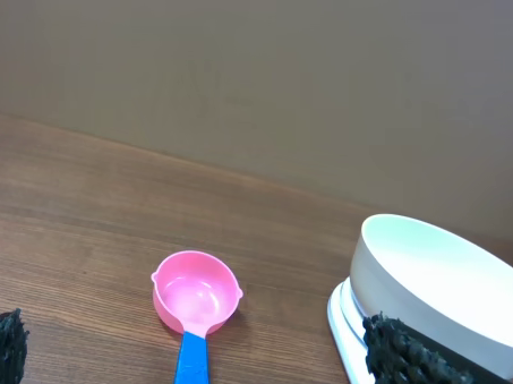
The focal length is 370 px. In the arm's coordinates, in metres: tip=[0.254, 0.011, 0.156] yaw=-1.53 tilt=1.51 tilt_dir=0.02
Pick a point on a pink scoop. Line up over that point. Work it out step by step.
Pink scoop: at (197, 292)
Where the gripper would land: below the picture
Offset right in the picture ≈ 0.034 m
Offset up in the picture ≈ 0.185 m
Picture right, in the arm's axes = (cos(yaw), sin(yaw)) = (cos(-1.53), sin(-1.53)) = (0.041, -0.999)
Picture up, in the arm's axes = (-sin(yaw), cos(yaw)) = (0.999, 0.041)
Move = offset right · picture right + offset up · picture up = 0.034 · (0.041, -0.999) + 0.185 · (0.999, 0.041) = (0.186, -0.026) m
Target = tip + move = (0.254, 0.011) + (0.186, -0.026) = (0.440, -0.015) m
Distance to move = √(0.186² + (-0.026)²) = 0.188 m
Lined up before the move (within 0.02 m)? 0.188 ≥ 0.02, so no
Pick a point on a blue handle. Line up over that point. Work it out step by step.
Blue handle: at (189, 361)
Where the gripper would land: below the picture
Offset right in the picture ≈ 0.027 m
Offset up in the picture ≈ 0.103 m
Picture right, in the arm's axes = (cos(yaw), sin(yaw)) = (cos(-1.53), sin(-1.53)) = (0.041, -0.999)
Picture up, in the arm's axes = (-sin(yaw), cos(yaw)) = (0.999, 0.041)
Move = offset right · picture right + offset up · picture up = 0.027 · (0.041, -0.999) + 0.103 · (0.999, 0.041) = (0.104, -0.023) m
Target = tip + move = (0.254, 0.011) + (0.104, -0.023) = (0.358, -0.012) m
Distance to move = √(0.104² + (-0.023)²) = 0.107 m
Lined up before the move (within 0.02 m)? 0.107 ≥ 0.02, so no
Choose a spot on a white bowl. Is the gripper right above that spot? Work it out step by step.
White bowl: at (428, 279)
Where the gripper would land: below the picture
Offset right in the picture ≈ 0.273 m
Offset up in the picture ≈ 0.228 m
Picture right, in the arm's axes = (cos(yaw), sin(yaw)) = (cos(-1.53), sin(-1.53)) = (0.041, -0.999)
Picture up, in the arm's axes = (-sin(yaw), cos(yaw)) = (0.999, 0.041)
Move = offset right · picture right + offset up · picture up = 0.273 · (0.041, -0.999) + 0.228 · (0.999, 0.041) = (0.239, -0.263) m
Target = tip + move = (0.254, 0.011) + (0.239, -0.263) = (0.493, -0.252) m
Distance to move = √(0.239² + (-0.263)²) = 0.355 m
Lined up (within 0.02 m)? 0.355 ≥ 0.02, so no
